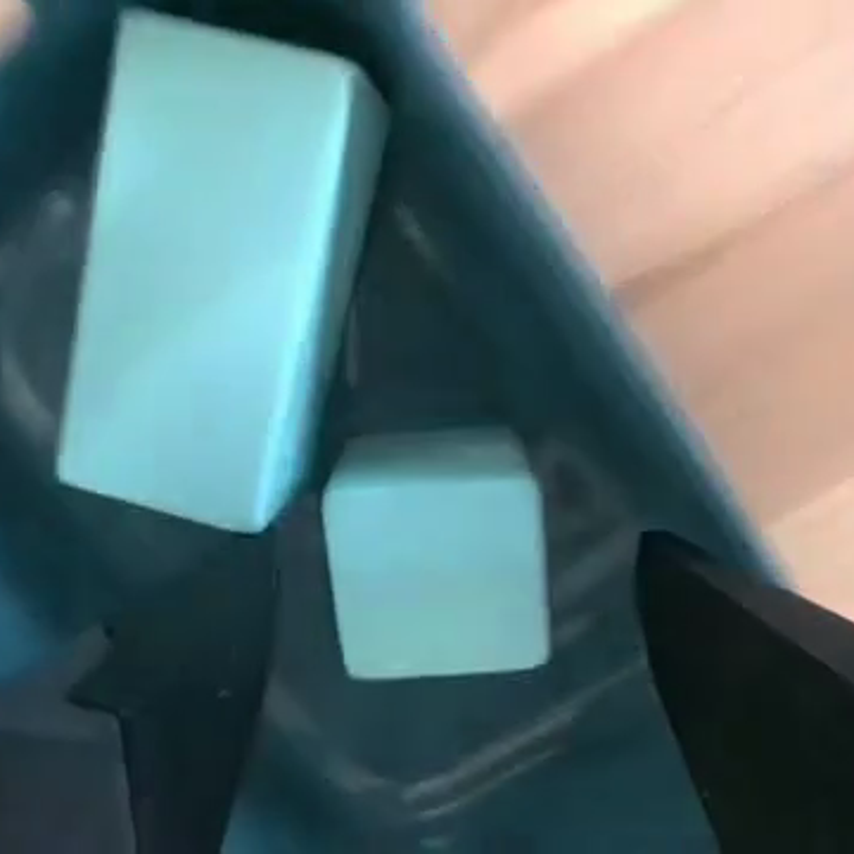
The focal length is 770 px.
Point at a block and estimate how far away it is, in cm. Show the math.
Position in the image: (432, 494)
Edge pixels: (328, 560), (543, 548)
Apparent size = √((543 − 328)² + (560 − 548)²) = 215 px
Actual size ≈ 2.9 cm
Depth = focal length × actual size ÷ apparent size = 770 × 2.9 ÷ 215 = 10.4 cm
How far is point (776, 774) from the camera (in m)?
0.073
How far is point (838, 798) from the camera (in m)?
0.064
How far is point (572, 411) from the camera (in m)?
0.132
